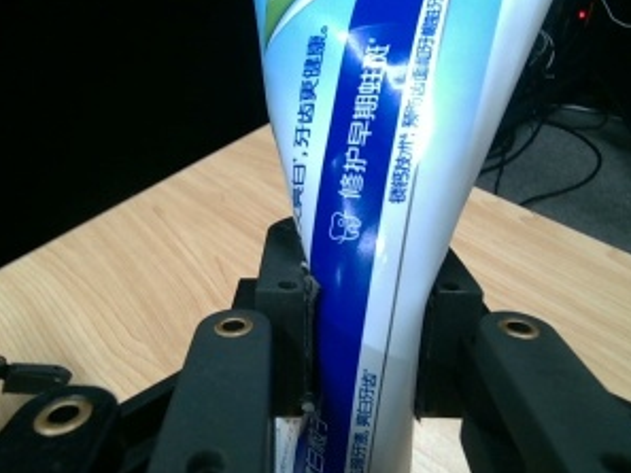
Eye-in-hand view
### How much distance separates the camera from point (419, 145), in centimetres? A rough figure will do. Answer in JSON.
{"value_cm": 7}

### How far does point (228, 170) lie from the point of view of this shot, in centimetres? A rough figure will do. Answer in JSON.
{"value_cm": 52}

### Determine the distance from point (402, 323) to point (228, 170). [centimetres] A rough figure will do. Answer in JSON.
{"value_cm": 47}

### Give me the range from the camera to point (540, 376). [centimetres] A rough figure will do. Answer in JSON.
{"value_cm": 6}

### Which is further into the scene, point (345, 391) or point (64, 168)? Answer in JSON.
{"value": "point (64, 168)"}

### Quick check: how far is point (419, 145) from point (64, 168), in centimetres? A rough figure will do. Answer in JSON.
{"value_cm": 70}

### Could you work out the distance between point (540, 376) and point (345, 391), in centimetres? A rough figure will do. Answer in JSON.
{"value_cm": 3}

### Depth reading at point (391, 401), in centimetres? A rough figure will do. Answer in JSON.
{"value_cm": 8}

